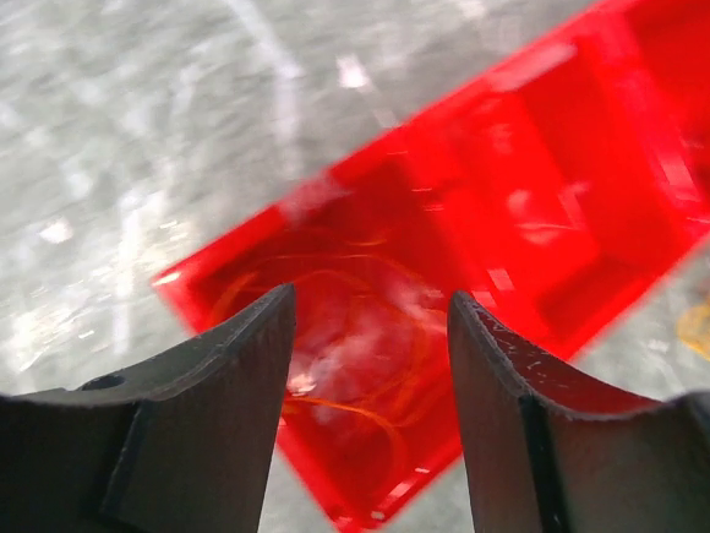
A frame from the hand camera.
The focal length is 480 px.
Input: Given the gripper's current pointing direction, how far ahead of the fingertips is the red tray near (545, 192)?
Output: approx. 15.1 cm
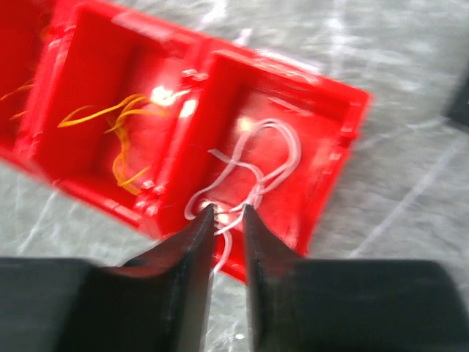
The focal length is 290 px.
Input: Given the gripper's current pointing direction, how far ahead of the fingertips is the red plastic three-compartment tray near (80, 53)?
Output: approx. 15.2 cm
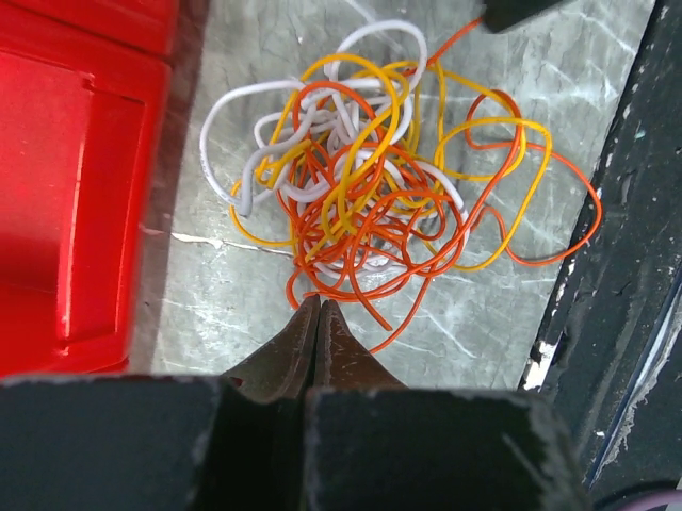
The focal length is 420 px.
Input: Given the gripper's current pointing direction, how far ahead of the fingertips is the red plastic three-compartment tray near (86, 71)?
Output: approx. 4.1 cm
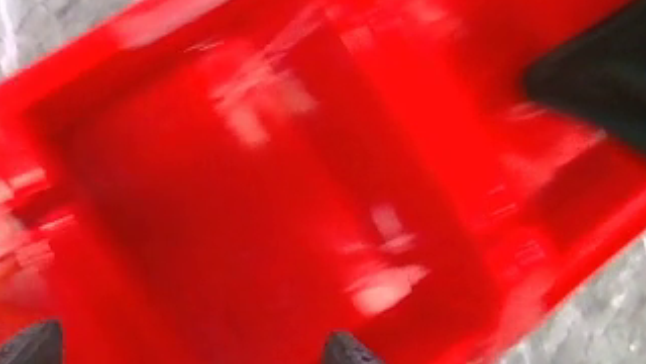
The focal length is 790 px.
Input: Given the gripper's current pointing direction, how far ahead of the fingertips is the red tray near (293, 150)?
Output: approx. 13.2 cm
